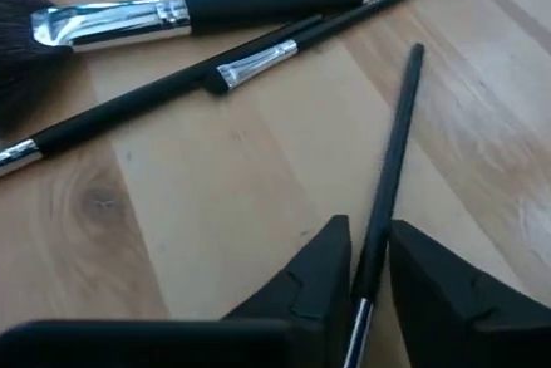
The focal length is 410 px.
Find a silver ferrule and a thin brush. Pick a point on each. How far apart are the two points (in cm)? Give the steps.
Silver ferrule: at (99, 25), depth ≈ 11.4 cm
Thin brush: at (231, 73), depth ≈ 11.4 cm
Offset across the image ≈ 4.0 cm
Depth offset = 11.4 - 11.4 = 0.0 cm
Distance = √(offset across the image² + depth offset²) = √(4.0² + 0.0²) = 4.0 cm
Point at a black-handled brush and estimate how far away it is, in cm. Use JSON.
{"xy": [16, 39], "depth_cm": 10.7}
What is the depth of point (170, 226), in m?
0.092
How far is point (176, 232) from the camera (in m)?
0.091
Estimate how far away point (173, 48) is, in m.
0.120
